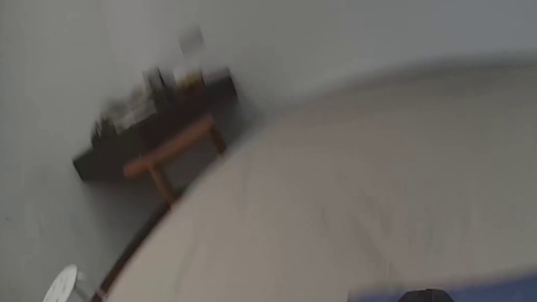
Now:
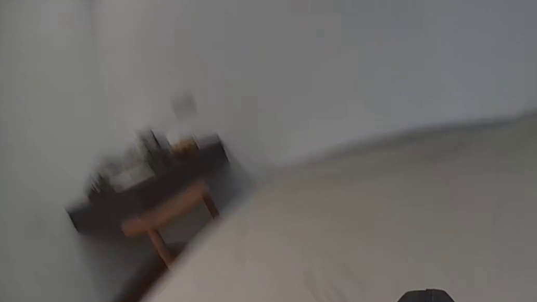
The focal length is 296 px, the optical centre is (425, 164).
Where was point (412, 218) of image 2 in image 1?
[438, 150]
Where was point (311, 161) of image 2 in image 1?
[324, 94]
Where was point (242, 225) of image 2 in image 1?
[247, 159]
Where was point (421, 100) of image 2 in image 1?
[446, 33]
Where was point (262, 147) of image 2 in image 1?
[272, 80]
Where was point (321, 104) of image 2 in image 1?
[337, 33]
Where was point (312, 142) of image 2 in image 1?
[327, 74]
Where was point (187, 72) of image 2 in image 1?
[195, 6]
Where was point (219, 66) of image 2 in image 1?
out of view
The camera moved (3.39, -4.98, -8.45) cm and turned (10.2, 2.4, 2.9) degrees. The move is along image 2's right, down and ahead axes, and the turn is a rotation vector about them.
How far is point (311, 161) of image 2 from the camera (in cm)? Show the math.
Match in image 1: (324, 94)
Lens distortion: small
With the camera's turn undone = (324, 94) rotated by (-10.2, -2.4, -2.9) degrees = (310, 153)
Parallax in y = 153 - 161 = -8 px, too small to triangulate
Depth ≈ 131.3 cm
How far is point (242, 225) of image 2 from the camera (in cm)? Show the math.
Match in image 1: (247, 159)
Lens distortion: too large to triangulate
Depth ≈ 82.0 cm
